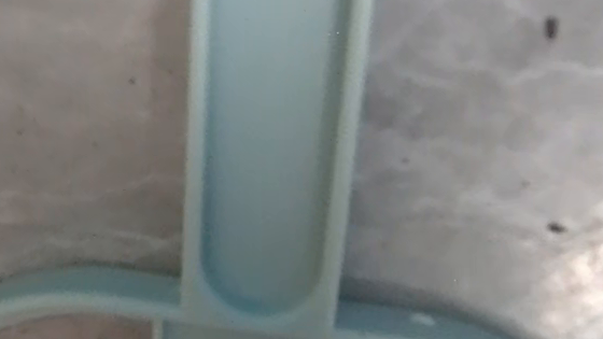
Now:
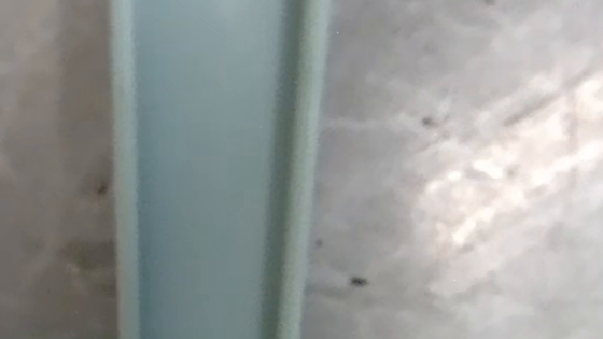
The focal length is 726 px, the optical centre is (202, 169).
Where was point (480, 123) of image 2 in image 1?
out of view
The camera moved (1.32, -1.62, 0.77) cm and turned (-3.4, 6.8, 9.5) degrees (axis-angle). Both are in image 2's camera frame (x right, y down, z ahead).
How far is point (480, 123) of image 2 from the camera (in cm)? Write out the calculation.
Same point in image 1: out of view, so can't triangulate
Estimated depth ≈ 7.2 cm
